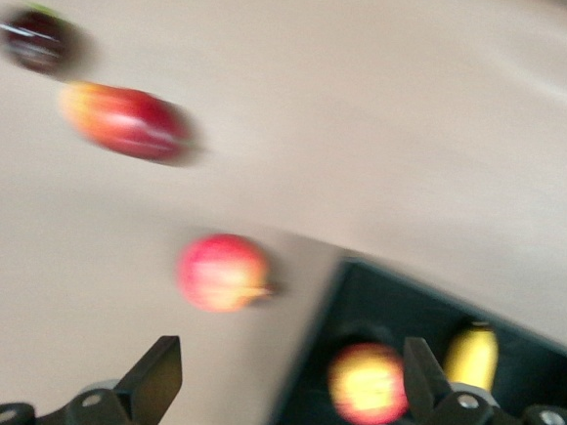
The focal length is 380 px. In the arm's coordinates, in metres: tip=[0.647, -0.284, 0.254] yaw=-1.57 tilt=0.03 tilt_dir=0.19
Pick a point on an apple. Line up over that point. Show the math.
Apple: at (366, 371)
Where the gripper would land: (308, 257)
Gap right in the picture ≈ 0.055 m
Gap up in the picture ≈ -0.102 m
Picture right, in the arm's axes = (cos(yaw), sin(yaw)) = (cos(-1.57), sin(-1.57)) = (0.001, -1.000)
Picture up, in the arm's axes = (-sin(yaw), cos(yaw)) = (1.000, 0.001)
Move = gap right · picture right + gap up · picture up = 0.055 · (0.001, -1.000) + (-0.102) · (1.000, 0.001) = (-0.102, -0.055) m
New position = tip + move = (0.647, -0.284) + (-0.102, -0.055) = (0.545, -0.339) m
Distance to move = √((-0.102)² + (-0.055)²) = 0.116 m
Lined up already (within 0.02 m)? 0.116 ≥ 0.02, so no
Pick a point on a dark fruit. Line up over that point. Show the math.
Dark fruit: at (35, 36)
Where the gripper would land: (308, 257)
Gap right in the picture ≈ -0.256 m
Gap up in the picture ≈ 0.228 m
Picture right, in the arm's axes = (cos(yaw), sin(yaw)) = (cos(-1.57), sin(-1.57)) = (0.001, -1.000)
Picture up, in the arm's axes = (-sin(yaw), cos(yaw)) = (1.000, 0.001)
Move = gap right · picture right + gap up · picture up = -0.256 · (0.001, -1.000) + 0.228 · (1.000, 0.001) = (0.228, 0.256) m
New position = tip + move = (0.647, -0.284) + (0.228, 0.256) = (0.875, -0.028) m
Distance to move = √(0.228² + 0.256²) = 0.343 m
Lined up already (within 0.02 m)? 0.343 ≥ 0.02, so no
